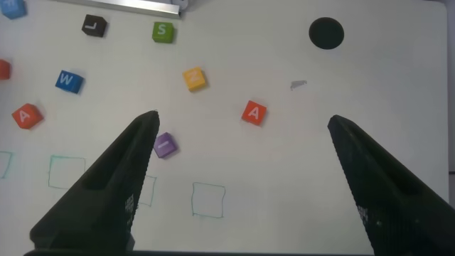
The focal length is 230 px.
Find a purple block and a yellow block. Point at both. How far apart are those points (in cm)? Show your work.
Purple block: at (165, 146), depth ≈ 35.1 cm
Yellow block: at (193, 75), depth ≈ 36.6 cm
Difference across the image ≈ 11.9 cm
Depth difference = 36.6 - 35.1 = 1.5 cm
Total distance = √(difference across the image² + depth difference²) = √(11.9² + 1.5²) = 12.0 cm
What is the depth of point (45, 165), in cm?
36.5
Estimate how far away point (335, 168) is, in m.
0.358
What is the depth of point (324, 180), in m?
0.355
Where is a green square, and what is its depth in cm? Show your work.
Location: (163, 28)
Opposite edges: (153, 31), (173, 33)
Size in pixels = √((173 - 153)² + (33 - 31)²) = 20 px
Actual size ≈ 3.3 cm
Distance = focal length × actual size / size in pixels = 230 × 3.3 / 20 = 38.0 cm
